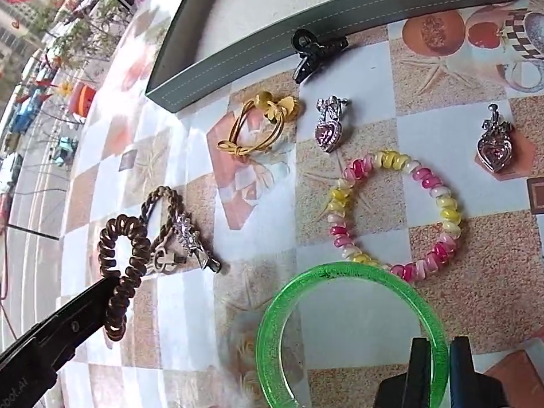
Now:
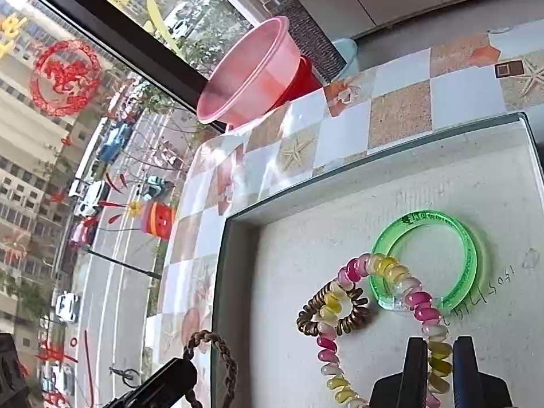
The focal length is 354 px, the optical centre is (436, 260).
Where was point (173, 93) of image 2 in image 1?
out of view
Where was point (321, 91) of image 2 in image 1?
out of view
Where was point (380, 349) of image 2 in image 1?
out of view
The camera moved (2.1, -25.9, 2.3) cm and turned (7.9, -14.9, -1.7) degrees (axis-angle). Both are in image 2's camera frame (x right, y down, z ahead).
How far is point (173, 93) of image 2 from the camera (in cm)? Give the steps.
Same point in image 1: out of view, so can't triangulate
Depth ~ 81.1 cm
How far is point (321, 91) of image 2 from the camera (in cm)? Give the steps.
Same point in image 1: out of view, so can't triangulate
Depth ~ 37.1 cm
